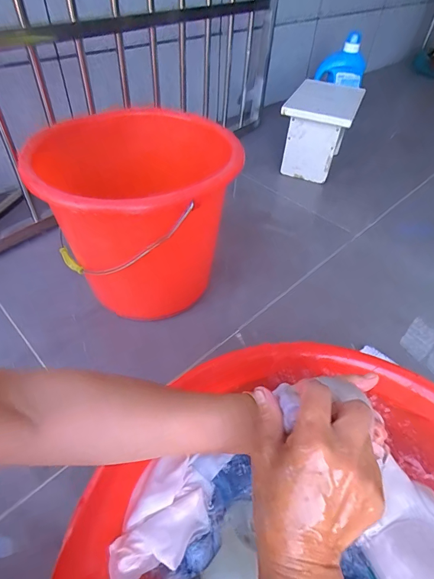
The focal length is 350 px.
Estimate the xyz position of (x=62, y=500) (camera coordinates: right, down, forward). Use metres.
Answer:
(-0.216, 0.295, 0.491)

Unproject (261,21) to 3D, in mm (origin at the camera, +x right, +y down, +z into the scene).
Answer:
(150, -914, 1198)

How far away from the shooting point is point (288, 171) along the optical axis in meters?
1.154

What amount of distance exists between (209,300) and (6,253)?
1.581 feet

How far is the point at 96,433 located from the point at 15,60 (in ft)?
2.992

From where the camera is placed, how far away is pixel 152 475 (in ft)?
1.307

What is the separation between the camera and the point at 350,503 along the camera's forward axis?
22.8 cm

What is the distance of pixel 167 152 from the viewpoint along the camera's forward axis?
0.749 m

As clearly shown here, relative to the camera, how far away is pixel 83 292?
0.750 metres

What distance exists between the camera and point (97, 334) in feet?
2.302

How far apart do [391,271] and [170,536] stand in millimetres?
719

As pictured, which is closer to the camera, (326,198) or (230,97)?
(326,198)

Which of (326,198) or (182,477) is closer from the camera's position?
(182,477)

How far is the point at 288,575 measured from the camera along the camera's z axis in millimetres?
216

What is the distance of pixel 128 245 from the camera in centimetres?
52.3

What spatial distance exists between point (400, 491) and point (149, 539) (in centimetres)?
27.2

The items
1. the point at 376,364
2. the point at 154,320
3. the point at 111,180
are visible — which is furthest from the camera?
the point at 111,180

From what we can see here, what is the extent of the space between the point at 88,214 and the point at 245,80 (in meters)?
1.076

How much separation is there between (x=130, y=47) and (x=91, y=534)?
1127mm

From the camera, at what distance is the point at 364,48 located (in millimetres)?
2067

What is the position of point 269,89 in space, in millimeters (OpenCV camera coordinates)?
(203, -775, 1363)

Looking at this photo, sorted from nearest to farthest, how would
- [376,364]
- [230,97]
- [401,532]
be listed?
[401,532] < [376,364] < [230,97]

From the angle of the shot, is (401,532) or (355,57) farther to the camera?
(355,57)
